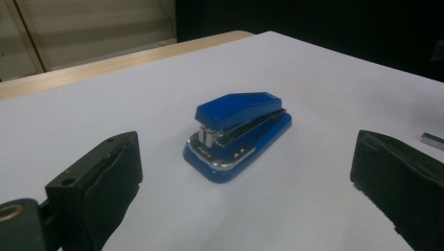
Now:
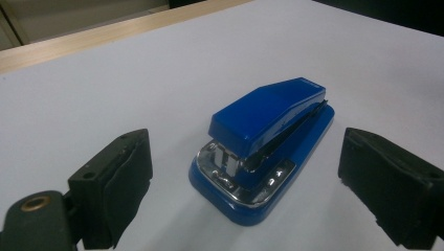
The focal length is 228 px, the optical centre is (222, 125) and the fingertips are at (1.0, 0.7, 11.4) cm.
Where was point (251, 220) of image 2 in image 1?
[221, 178]
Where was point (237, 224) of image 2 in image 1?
[211, 181]
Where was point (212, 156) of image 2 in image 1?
[197, 138]
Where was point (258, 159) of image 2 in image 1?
[227, 139]
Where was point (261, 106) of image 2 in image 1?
[228, 103]
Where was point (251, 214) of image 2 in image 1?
[221, 174]
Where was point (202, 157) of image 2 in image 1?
[192, 140]
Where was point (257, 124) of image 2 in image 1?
[223, 112]
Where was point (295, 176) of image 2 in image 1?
[256, 156]
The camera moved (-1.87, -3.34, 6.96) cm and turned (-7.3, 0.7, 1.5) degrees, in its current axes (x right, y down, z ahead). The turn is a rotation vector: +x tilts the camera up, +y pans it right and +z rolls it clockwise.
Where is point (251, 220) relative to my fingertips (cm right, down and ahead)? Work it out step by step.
In image 1: (221, 178)
Lens distortion: small
Corrected for the turn = (221, 178) rotated by (7.3, -0.7, -1.5) degrees = (219, 148)
Disparity in y = 148 - 220 = -72 px
Pixels from centre = 148 - 125 = 23 px
Depth = (focal length · move down - pixels from centre · move ahead) / disparity = (228 · (-3.34) - 23 · 6.96) / (-72) = (-761.52 - 160.08) / (-72) = -921.6 / (-72) = 12.8 cm
Right of the camera = (x - centre x) · depth / focal length = (251 - 222) · 12.8 / 228 = 1.6 cm
Down from the camera = (y - centre y) · depth / focal length = (220 - 125) · 12.8 / 228 = 5.3 cm
Offset = (right, down, depth) - fingertips = (1.6, 5.3, 12.8) - (1.0, 0.7, 11.4) = (0.6, 4.6, 1.4) cm
Between the fingers? no
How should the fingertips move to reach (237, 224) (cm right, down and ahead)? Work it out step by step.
In image 1: (211, 181)
Lens distortion: small
Corrected for the turn = (211, 181) rotated by (7.3, -0.7, -1.5) degrees = (210, 151)
Disparity in y = 151 - 224 = -73 px
Pixels from centre = 151 - 125 = 26 px
Depth = (focal length · move down - pixels from centre · move ahead) / disparity = (228 · (-3.34) - 26 · 6.96) / (-73) = (-761.52 - 180.96) / (-73) = -942.48 / (-73) = 12.9 cm
Right of the camera = (x - centre x) · depth / focal length = (237 - 222) · 12.9 / 228 = 0.8 cm
Down from the camera = (y - centre y) · depth / focal length = (224 - 125) · 12.9 / 228 = 5.6 cm
Offset = (right, down, depth) - fingertips = (0.8, 5.6, 12.9) - (1.0, 0.7, 11.4) = (-0.2, 4.9, 1.5) cm
Between the fingers? no
